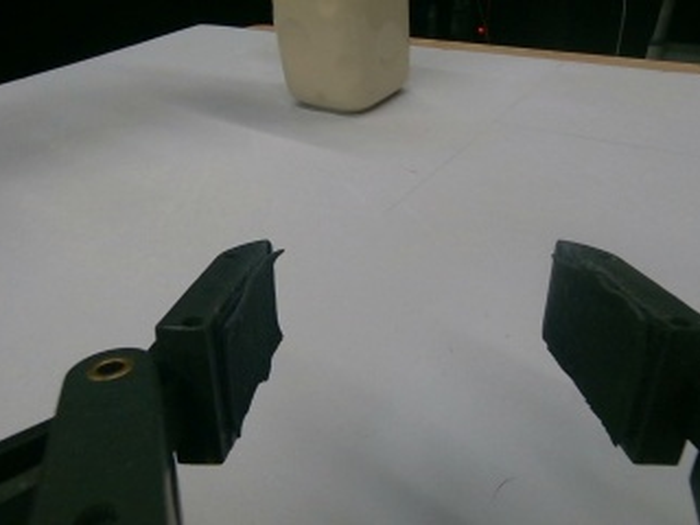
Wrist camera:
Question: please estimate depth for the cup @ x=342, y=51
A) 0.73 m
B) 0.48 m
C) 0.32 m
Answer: C) 0.32 m

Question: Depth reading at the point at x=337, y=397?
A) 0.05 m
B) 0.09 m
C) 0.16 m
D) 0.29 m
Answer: C) 0.16 m

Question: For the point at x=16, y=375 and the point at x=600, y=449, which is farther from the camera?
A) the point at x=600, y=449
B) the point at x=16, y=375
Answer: B) the point at x=16, y=375

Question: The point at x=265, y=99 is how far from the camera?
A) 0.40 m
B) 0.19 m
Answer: A) 0.40 m

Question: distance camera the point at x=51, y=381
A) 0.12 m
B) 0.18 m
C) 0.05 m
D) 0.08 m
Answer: B) 0.18 m

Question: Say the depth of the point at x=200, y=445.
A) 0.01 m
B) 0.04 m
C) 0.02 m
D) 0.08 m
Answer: D) 0.08 m

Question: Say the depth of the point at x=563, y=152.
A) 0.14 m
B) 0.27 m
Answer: B) 0.27 m

